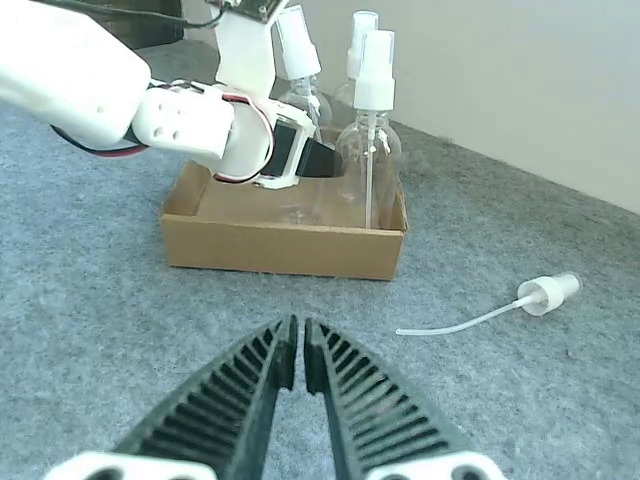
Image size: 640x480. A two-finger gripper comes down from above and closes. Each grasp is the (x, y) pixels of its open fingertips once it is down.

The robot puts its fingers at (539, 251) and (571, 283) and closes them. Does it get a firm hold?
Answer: No

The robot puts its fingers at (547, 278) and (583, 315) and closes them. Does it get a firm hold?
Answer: Yes

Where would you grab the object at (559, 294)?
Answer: [[523, 269], [583, 339]]

